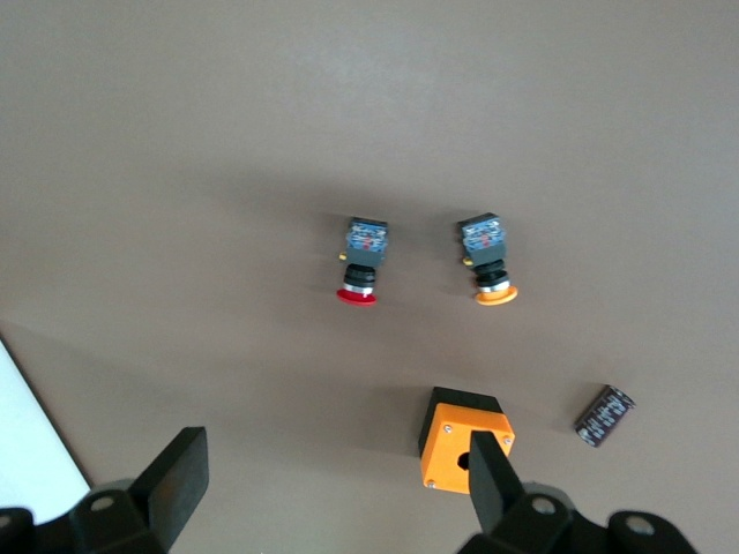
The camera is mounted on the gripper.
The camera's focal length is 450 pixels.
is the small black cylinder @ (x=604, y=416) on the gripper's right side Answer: yes
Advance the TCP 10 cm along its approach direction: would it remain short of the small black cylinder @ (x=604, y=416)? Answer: yes
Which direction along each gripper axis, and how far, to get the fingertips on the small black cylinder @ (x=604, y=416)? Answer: right 25.4 cm; down 11.6 cm; forward 28.2 cm
